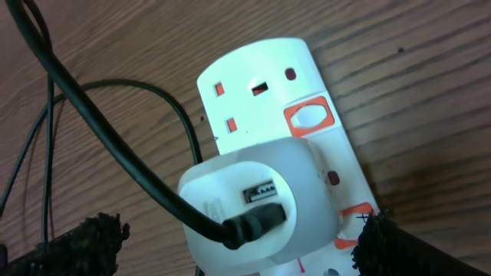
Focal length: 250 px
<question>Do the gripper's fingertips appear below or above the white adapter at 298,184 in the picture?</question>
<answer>below</answer>
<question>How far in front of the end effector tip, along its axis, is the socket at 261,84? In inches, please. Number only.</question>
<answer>2</answer>
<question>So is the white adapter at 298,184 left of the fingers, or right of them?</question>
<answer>right</answer>
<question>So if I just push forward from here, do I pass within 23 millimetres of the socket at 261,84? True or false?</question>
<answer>false</answer>
